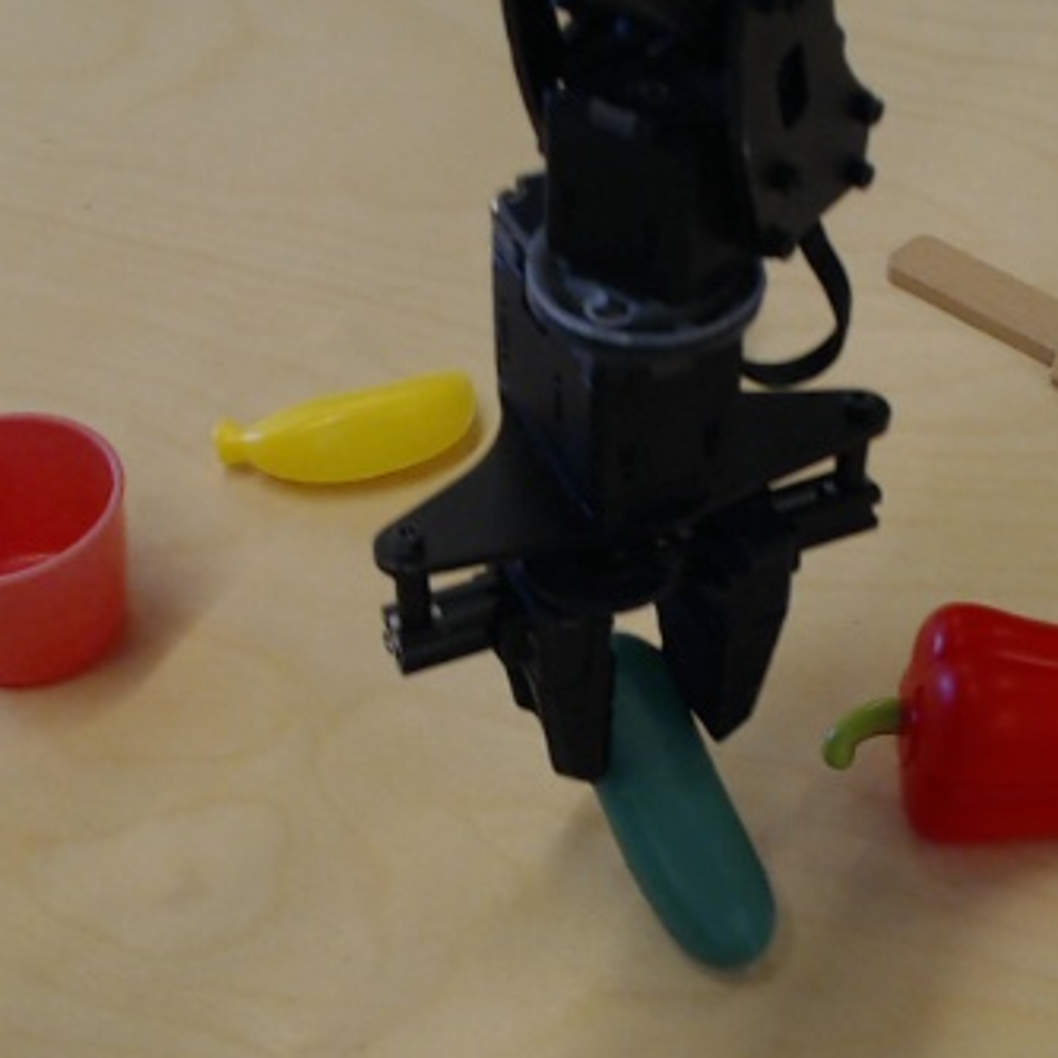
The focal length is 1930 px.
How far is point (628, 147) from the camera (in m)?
0.293
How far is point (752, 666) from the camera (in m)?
0.383
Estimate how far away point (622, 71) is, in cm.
29.8
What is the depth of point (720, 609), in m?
0.374
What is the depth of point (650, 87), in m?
0.295
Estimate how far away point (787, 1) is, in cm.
27.3
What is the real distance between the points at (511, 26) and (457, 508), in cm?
8.7
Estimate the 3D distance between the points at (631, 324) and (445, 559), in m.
0.055
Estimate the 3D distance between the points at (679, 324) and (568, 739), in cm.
9.6
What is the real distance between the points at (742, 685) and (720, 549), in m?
0.035
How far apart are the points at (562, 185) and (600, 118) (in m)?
0.016
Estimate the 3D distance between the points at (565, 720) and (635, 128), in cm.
12.1
